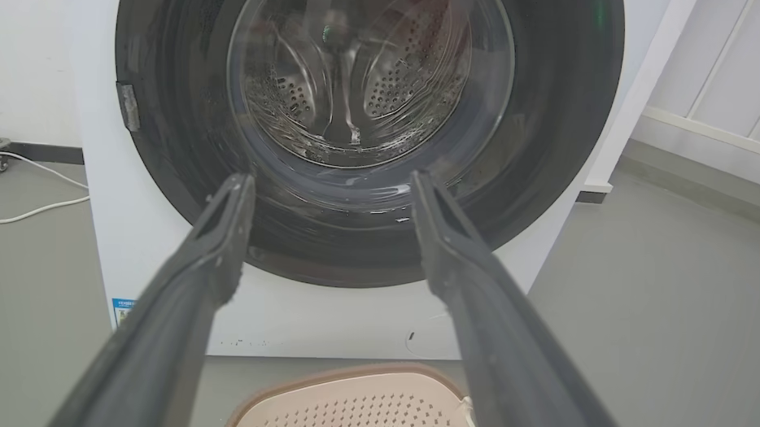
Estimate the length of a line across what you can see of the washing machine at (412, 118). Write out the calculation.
True span ≈ 54.1 cm
Edges: (80, 118), (607, 118)
Span in pixels = 607 − 80 = 527 px
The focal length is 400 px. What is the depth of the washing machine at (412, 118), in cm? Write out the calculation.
Distance = focal length × true span / span in pixels = 400 × 54.1 / 527 = 41.1 cm
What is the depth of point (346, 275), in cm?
49.9
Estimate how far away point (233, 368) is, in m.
0.624
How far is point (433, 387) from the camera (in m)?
0.509
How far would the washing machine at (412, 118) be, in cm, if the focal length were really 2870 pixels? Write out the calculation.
Distance = focal length × true span / span in pixels = 2870 × 54.1 / 527 = 294.6 cm
